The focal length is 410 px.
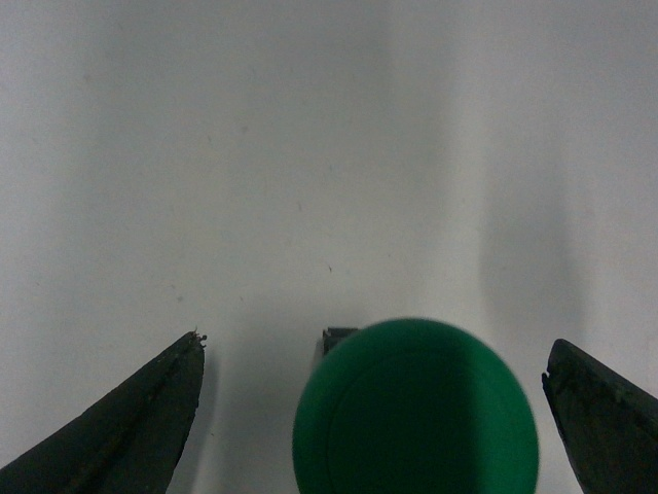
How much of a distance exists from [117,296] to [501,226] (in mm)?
134

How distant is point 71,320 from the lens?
129 mm

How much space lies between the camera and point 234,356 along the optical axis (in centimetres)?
13.0

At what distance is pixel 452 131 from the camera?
15.7 centimetres

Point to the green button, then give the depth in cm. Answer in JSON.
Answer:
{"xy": [416, 407], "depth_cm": 6.8}

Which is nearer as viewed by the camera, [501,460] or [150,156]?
[501,460]

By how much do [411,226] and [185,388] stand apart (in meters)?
0.091

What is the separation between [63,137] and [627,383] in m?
0.178

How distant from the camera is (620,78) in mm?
171

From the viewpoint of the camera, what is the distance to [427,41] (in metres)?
0.165

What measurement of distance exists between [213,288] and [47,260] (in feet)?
0.178

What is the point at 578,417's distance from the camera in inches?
3.35

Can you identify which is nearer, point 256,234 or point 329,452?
point 329,452

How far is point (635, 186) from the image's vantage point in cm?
15.9

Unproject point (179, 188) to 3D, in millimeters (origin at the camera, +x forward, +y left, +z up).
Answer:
(142, 54, 23)

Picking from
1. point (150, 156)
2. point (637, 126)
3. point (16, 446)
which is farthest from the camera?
point (637, 126)

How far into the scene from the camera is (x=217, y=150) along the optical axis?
0.479 ft

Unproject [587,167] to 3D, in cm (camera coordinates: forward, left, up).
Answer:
(15.9, -9.8, 3.4)
